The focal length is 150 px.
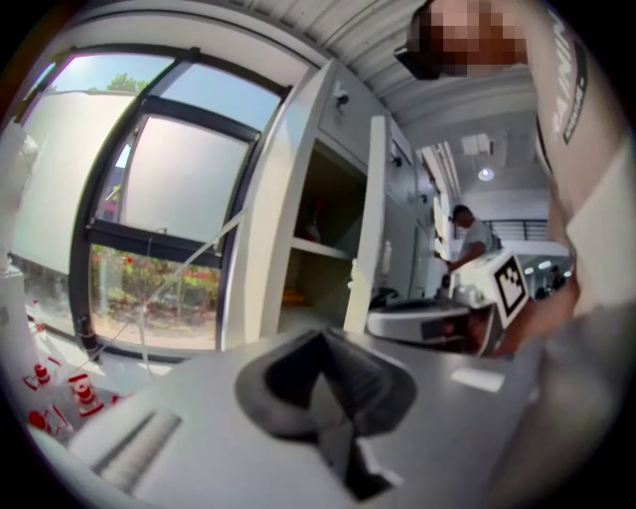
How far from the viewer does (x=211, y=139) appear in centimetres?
68.5

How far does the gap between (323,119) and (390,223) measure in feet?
1.131

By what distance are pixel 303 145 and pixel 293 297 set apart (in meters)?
0.529

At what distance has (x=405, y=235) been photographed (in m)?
0.531

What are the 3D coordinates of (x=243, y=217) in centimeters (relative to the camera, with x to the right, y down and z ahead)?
(-31.7, -15.8, 57.0)

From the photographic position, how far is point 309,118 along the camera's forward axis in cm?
24.8

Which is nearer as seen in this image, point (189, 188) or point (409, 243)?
point (409, 243)

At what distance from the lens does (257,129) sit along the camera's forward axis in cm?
81.0

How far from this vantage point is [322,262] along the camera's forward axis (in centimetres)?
58.2

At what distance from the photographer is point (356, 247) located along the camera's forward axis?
467 mm

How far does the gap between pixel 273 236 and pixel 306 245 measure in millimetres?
90

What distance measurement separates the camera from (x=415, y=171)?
25.17 inches

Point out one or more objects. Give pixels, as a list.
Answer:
- open locker door (370, 219)

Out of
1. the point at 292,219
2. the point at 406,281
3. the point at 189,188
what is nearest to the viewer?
the point at 292,219

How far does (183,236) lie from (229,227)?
1.375 feet

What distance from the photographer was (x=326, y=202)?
1.999 feet

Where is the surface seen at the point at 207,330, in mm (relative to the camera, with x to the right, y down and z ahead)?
(-726, 486, 763)

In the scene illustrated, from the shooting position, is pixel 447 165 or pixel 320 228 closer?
pixel 320 228
